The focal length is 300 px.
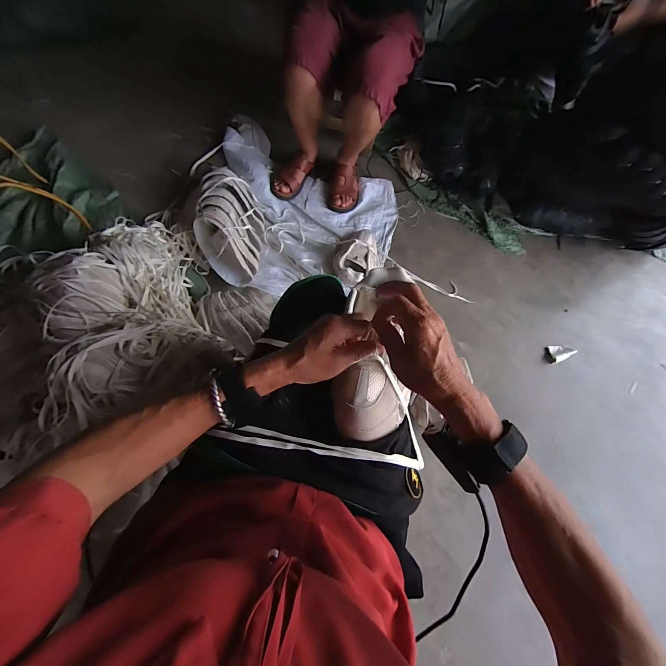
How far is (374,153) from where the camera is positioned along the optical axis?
4.769 feet

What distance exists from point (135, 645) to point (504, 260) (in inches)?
61.37

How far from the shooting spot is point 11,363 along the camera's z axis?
0.770 m

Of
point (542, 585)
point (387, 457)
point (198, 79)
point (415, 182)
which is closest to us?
point (542, 585)

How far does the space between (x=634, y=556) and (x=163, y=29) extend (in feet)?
11.053

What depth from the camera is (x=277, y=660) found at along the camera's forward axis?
193 millimetres

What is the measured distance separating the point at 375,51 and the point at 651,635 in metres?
1.092

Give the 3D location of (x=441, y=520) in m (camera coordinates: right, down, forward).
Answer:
(0.336, 0.580, 0.925)

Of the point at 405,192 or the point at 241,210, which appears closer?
the point at 241,210

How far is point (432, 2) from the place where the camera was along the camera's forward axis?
1.524 metres

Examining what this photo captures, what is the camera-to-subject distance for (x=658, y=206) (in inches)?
41.39

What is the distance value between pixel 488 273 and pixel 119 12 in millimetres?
2366

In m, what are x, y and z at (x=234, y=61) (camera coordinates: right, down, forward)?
(-0.654, -1.812, 1.992)

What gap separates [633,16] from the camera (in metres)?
1.283

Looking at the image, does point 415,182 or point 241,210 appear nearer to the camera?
point 241,210

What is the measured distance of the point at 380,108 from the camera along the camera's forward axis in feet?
2.738

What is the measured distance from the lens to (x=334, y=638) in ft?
0.696

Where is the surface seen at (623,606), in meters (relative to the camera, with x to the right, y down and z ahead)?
(0.208, 0.196, 0.214)

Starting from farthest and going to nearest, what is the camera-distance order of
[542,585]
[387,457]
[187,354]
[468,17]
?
[468,17] > [187,354] > [387,457] > [542,585]

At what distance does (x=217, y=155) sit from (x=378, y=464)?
157.9 cm

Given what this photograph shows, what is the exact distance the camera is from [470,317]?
1.210 meters

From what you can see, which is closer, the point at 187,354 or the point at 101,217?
the point at 187,354

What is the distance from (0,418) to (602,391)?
6.475 ft
